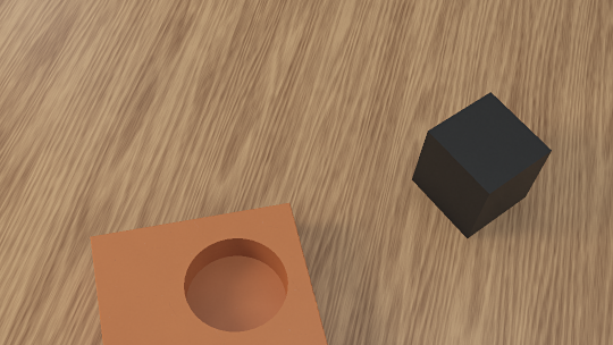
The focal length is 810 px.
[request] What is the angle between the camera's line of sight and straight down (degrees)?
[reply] 33 deg
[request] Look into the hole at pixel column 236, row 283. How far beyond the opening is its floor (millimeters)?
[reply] 19 mm
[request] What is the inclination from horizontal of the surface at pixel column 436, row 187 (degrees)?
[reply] 90 deg
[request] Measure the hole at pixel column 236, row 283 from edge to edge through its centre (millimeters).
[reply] 49 mm
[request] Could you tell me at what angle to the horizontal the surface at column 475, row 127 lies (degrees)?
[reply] 0 deg
